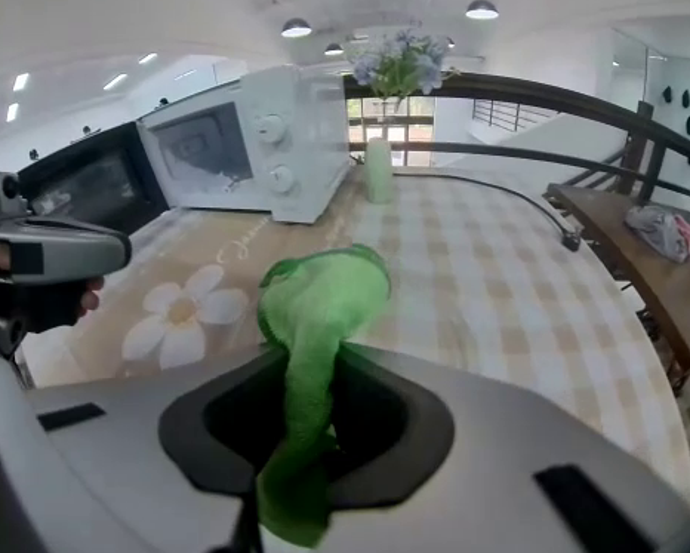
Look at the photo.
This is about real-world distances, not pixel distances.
The distance from the point at [182, 234] to the point at [295, 101] is 35.5 centimeters.
The direct distance between the point at [181, 209] and the point at [185, 140] works out to 19.6 centimeters.
The distance separating the point at [430, 65] and the point at [129, 168] is roughly 62.2 centimeters.
Between the point at [430, 65] and the point at [181, 209], the nearer to the camera turns out to be the point at [430, 65].
Along the camera's viewing axis, the point at [185, 140] is 43.2 centimeters out.
The distance from the camera to the point at [450, 186] is 48.9 centimeters.
